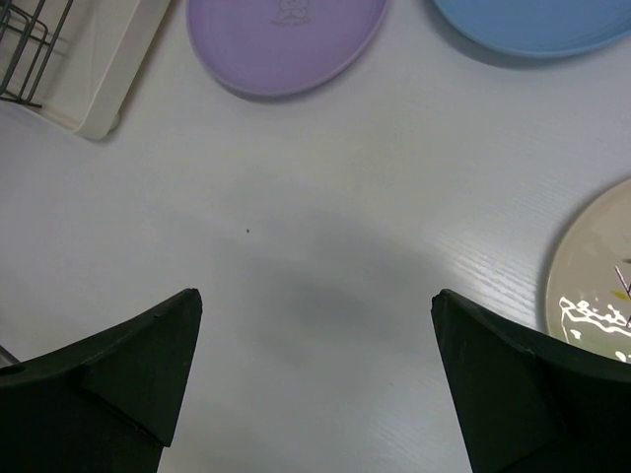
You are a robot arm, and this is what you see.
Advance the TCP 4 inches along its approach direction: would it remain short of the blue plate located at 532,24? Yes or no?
Yes
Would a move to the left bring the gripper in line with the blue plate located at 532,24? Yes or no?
No
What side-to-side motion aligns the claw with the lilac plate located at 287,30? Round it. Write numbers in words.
One inch left
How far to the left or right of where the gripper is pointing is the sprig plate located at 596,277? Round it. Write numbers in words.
Eight inches right
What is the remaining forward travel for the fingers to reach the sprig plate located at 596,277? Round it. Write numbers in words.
Three inches
